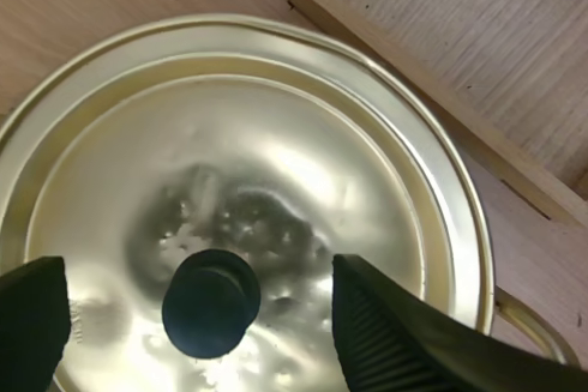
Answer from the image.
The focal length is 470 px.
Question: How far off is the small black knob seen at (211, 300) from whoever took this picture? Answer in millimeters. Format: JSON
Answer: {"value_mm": 121}

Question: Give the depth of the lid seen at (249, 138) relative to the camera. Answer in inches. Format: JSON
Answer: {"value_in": 6}

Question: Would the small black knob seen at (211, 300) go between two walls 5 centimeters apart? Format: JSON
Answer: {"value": true}

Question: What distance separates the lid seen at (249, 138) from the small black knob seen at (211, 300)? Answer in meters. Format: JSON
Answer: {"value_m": 0.05}

